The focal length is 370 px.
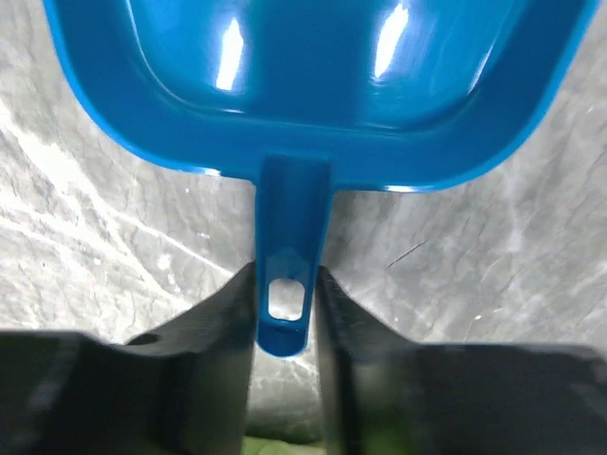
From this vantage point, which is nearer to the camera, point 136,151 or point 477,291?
point 136,151

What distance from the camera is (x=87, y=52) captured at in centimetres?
9.2

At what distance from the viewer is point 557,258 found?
0.14 m

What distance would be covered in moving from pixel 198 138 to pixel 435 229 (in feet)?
0.29

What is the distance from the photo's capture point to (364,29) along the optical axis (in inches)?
3.90

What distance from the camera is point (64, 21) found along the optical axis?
3.39 inches

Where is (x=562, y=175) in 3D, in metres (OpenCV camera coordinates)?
(0.086, -0.018, 0.121)

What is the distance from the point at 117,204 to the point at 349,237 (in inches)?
3.44

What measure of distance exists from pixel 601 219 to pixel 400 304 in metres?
0.08

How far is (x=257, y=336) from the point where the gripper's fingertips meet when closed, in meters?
0.03

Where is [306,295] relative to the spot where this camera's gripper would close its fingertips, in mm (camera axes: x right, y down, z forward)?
(8, 7, -10)

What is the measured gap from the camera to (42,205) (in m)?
0.14

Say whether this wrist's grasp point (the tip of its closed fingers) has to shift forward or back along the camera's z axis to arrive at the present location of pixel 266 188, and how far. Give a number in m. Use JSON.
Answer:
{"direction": "back", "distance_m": 0.042}

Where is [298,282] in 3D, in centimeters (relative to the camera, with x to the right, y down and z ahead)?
(-0.2, 2.1, 15.0)

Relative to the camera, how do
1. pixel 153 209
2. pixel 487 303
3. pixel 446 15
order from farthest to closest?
1. pixel 487 303
2. pixel 153 209
3. pixel 446 15

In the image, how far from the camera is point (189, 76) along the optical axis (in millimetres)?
108

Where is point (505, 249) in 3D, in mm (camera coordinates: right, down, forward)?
(77, 8, 140)

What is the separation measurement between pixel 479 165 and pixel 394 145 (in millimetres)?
25

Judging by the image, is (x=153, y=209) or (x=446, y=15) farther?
(x=153, y=209)

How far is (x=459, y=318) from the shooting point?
16.4 centimetres

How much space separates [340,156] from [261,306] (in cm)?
6.8

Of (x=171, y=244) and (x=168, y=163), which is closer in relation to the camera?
(x=168, y=163)

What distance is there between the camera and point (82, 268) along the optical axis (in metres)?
0.16

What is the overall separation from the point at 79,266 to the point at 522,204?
17.5 centimetres

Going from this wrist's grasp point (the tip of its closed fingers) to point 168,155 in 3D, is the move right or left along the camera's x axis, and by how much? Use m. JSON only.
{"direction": "left", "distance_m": 0.030}

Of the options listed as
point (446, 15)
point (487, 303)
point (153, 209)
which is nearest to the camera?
point (446, 15)

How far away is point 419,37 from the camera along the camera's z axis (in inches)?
3.91
